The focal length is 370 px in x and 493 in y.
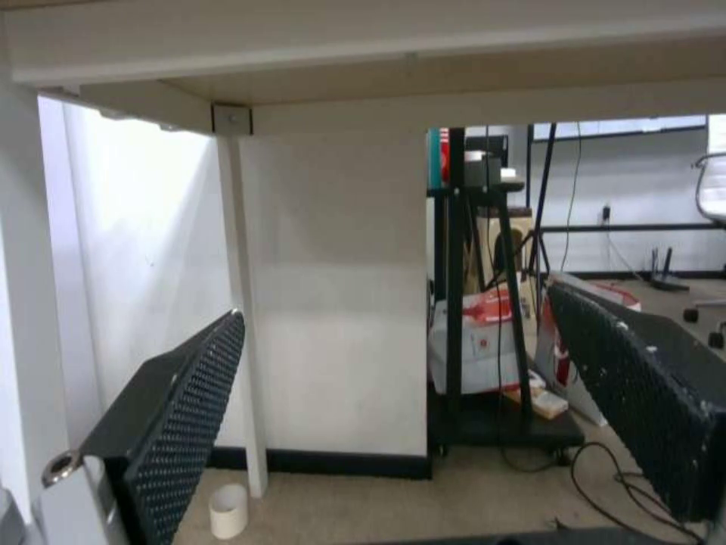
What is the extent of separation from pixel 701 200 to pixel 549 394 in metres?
1.427

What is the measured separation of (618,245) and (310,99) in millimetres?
2880

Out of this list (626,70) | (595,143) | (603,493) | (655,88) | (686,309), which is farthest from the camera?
(595,143)

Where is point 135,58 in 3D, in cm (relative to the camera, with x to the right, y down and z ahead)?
(-19.5, -14.1, 31.1)

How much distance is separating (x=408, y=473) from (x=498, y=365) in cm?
34.8

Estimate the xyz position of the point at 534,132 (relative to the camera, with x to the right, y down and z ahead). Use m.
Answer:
(1.168, -0.744, 2.491)

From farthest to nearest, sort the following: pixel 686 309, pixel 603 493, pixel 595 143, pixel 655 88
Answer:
pixel 595 143, pixel 686 309, pixel 603 493, pixel 655 88

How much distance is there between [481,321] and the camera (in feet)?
3.553

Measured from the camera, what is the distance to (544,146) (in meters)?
2.574

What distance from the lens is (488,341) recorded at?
1.056 meters

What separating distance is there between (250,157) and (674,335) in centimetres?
89.7

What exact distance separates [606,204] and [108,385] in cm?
311.0

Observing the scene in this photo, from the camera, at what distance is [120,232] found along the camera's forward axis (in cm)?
94.8

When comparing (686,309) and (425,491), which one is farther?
(686,309)

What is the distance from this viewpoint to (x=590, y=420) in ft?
3.863

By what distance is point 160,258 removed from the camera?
3.107ft

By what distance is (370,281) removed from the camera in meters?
0.896

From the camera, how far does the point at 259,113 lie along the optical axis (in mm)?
738

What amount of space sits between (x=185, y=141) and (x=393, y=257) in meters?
0.551

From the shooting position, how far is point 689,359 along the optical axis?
0.245 feet

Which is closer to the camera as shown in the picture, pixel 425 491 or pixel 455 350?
pixel 425 491

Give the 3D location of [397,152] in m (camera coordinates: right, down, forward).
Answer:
(0.080, -0.216, 0.845)

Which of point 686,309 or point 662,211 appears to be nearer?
point 686,309
